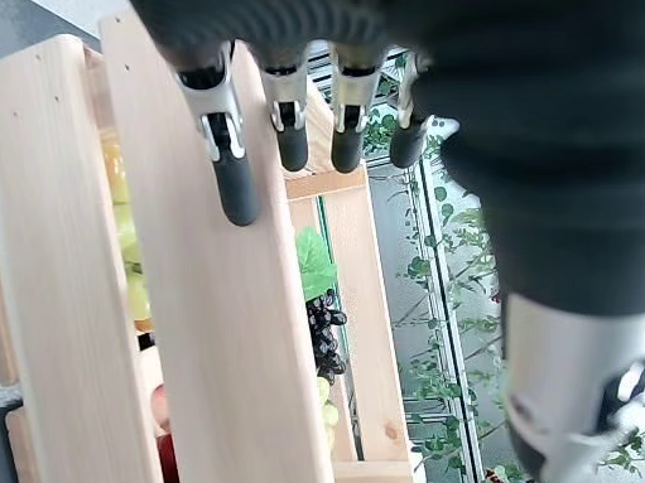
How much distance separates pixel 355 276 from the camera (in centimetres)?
55.7

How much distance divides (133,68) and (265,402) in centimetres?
16.4

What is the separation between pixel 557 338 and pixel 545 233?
0.061ft

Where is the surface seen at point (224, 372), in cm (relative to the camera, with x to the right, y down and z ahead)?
(-4.5, 6.0, 17.7)

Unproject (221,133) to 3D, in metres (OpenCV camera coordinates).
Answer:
(-0.028, -0.030, 0.116)

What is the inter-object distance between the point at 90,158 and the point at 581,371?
0.723ft

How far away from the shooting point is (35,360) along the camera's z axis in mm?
215

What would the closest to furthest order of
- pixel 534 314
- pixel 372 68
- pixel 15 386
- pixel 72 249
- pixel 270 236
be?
pixel 534 314 < pixel 372 68 < pixel 270 236 < pixel 72 249 < pixel 15 386

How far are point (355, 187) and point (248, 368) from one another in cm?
40.1

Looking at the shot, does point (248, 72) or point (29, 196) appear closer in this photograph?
point (248, 72)

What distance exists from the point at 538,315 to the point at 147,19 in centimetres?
8.7

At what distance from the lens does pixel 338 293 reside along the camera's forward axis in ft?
1.847

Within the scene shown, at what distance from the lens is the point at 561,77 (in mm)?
52

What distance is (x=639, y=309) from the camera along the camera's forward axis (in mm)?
59

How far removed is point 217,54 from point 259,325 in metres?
0.110

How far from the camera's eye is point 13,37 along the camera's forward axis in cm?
27.5

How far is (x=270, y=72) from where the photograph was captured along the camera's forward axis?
5.27 inches

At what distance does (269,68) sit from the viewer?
0.132 m

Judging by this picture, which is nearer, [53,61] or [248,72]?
[248,72]

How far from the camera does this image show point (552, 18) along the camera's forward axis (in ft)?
0.167

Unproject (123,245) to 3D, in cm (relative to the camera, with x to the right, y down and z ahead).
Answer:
(-10.5, 0.3, 21.2)

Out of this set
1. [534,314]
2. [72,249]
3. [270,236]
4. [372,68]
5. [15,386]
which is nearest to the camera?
[534,314]

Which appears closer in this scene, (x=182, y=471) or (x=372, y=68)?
(x=372, y=68)
